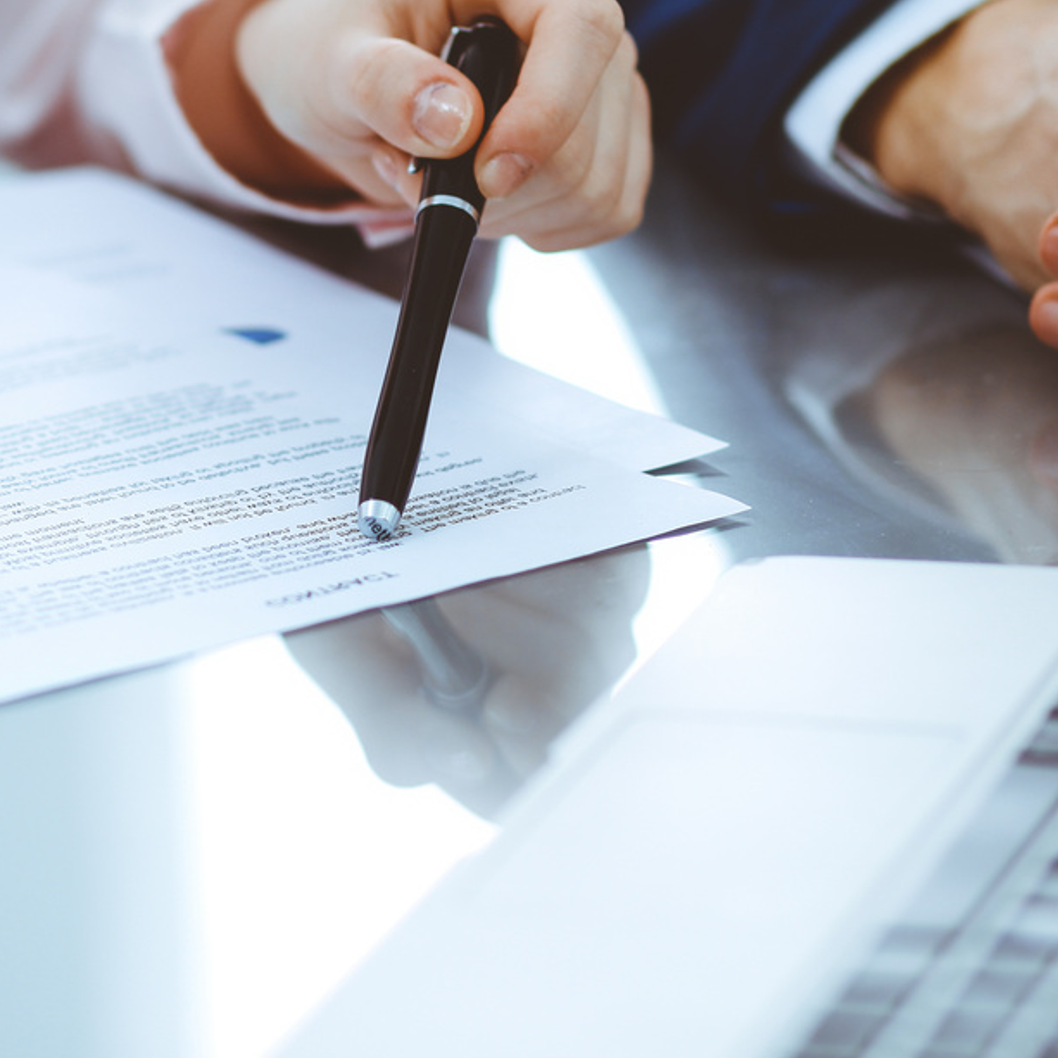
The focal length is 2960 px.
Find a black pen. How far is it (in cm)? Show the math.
Location: (434, 283)
Edges: (377, 537), (492, 18)
Size in the image = √((492 − 377)² + (537 − 18)²) = 532 px
Actual size ≈ 10.7 cm
Depth = focal length × actual size / size in the image = 2960 × 10.7 / 532 = 59.5 cm
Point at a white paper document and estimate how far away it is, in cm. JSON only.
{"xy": [7, 449], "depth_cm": 60.2}
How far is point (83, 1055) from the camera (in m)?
0.424
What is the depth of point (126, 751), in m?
0.494
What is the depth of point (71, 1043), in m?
0.427
